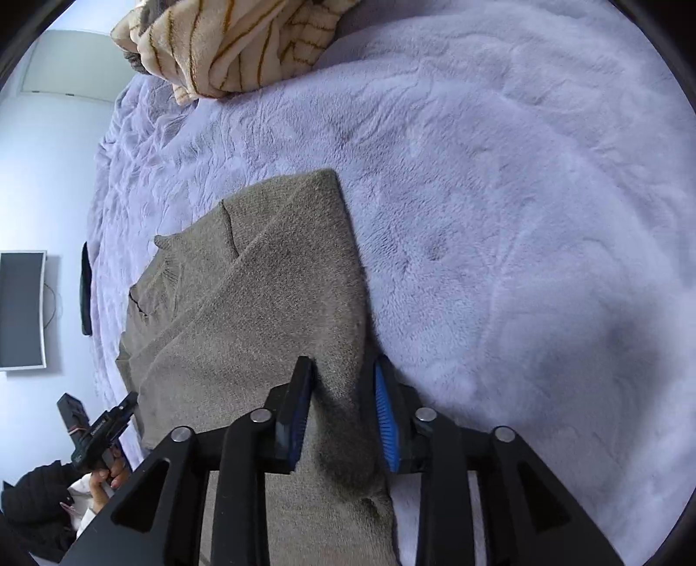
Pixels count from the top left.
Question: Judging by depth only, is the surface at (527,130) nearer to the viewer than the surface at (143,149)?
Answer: Yes

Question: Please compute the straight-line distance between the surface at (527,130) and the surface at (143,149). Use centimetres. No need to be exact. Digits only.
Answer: 52

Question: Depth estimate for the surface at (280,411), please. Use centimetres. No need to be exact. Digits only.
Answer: 8

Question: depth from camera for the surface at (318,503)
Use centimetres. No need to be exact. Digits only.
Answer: 11

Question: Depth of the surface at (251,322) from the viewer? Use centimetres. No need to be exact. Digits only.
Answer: 14

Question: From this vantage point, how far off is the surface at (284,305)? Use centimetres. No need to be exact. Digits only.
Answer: 13

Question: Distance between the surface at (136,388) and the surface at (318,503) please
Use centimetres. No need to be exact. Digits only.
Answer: 36

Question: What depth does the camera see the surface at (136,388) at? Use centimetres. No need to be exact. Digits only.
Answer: 30

